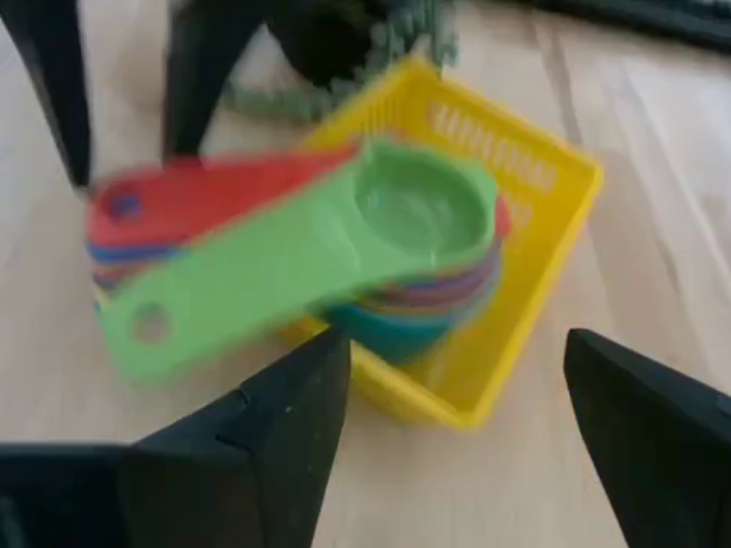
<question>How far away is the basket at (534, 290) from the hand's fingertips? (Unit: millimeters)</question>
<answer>99 mm.</answer>
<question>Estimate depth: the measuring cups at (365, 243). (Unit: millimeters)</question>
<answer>159 mm.</answer>
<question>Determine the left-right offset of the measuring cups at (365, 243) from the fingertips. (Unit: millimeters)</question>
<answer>Left: 24 mm.</answer>
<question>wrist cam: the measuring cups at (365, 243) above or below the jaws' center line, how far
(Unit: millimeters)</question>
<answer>Up: 8 mm.</answer>
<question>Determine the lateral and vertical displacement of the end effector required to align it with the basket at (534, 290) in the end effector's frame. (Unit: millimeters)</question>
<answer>Right: 40 mm, down: 21 mm.</answer>
